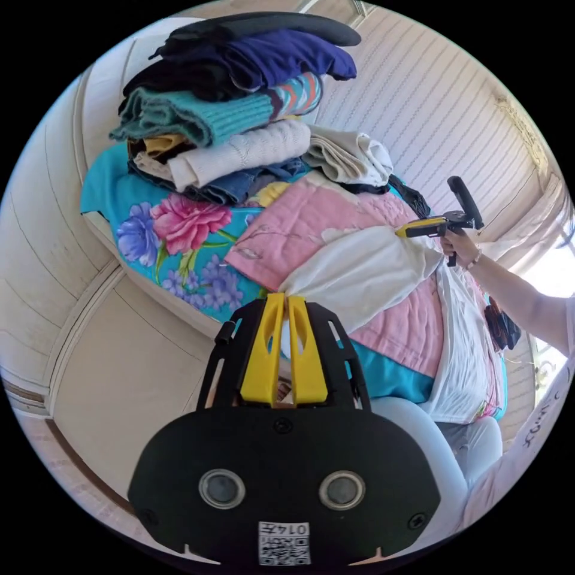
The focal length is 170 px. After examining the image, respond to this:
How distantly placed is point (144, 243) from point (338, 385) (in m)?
0.351

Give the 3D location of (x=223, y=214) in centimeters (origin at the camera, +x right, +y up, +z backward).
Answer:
(-11.1, 12.8, -24.5)

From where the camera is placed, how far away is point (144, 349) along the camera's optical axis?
0.599 meters

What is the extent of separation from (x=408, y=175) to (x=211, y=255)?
2.462m

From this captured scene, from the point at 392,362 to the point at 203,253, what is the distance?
0.370 m

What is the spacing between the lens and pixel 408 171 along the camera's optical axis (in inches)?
57.44

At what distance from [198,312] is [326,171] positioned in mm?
548

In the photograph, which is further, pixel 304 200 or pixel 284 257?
pixel 304 200

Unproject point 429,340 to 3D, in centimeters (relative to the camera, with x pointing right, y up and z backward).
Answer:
(29.4, -10.2, -27.9)

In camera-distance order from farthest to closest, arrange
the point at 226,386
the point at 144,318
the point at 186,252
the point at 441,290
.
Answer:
the point at 144,318, the point at 441,290, the point at 186,252, the point at 226,386

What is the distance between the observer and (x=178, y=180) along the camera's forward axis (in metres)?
0.163

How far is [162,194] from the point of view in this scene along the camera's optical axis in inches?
8.82

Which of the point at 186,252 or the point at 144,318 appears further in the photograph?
the point at 144,318

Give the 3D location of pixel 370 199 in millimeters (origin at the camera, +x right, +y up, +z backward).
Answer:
(286, 336, -515)

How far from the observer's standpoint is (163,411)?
52.3 centimetres

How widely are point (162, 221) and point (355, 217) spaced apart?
0.391 metres

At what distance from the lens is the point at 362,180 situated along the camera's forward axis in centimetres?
44.3

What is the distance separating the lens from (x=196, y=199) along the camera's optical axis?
0.239 metres

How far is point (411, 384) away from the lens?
0.256 meters

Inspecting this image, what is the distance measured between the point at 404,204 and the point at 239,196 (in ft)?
3.135

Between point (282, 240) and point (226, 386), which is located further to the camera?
point (282, 240)

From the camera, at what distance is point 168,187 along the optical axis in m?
0.229

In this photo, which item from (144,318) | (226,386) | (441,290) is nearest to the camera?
(226,386)
